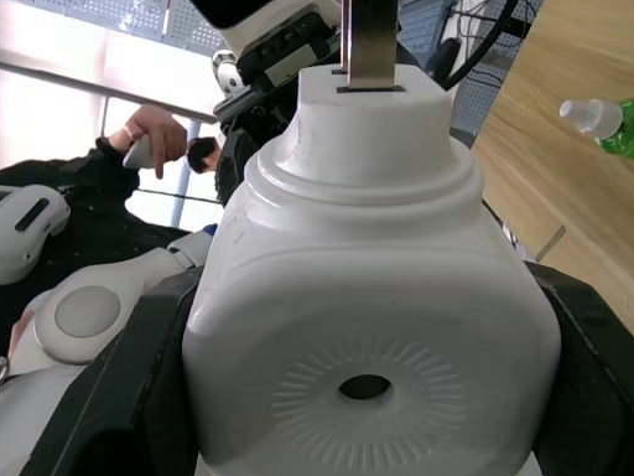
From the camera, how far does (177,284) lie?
0.085 metres

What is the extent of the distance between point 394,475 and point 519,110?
62.1 cm

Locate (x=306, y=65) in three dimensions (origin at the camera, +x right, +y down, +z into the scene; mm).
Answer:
(-4, -68, 189)

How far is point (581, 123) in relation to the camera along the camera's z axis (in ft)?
1.308

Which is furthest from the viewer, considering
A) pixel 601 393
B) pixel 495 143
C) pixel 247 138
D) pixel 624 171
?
pixel 495 143

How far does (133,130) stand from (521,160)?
2.127 ft

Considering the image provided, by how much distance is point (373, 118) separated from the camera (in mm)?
63

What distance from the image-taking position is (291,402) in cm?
7.4

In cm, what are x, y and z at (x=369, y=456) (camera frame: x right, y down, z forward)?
(0.9, 3.6, 8.1)

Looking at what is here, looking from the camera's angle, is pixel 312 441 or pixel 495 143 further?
pixel 495 143

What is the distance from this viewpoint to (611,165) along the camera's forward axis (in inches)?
18.05

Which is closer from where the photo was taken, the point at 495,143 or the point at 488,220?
the point at 488,220

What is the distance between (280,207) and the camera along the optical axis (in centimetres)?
7.0

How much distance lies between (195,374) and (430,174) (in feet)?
0.145

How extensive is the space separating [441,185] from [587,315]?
0.030 meters

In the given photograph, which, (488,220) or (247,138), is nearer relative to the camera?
(488,220)

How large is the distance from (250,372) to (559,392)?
0.047m

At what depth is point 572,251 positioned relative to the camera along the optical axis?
47.6 cm

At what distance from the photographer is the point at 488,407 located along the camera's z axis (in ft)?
0.243

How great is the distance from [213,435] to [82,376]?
0.022 m

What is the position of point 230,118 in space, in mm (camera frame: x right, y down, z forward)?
(-36, -50, 200)

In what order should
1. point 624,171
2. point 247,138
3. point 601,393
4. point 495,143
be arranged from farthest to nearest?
point 495,143 > point 624,171 > point 247,138 > point 601,393

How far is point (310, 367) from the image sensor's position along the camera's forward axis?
0.231 feet
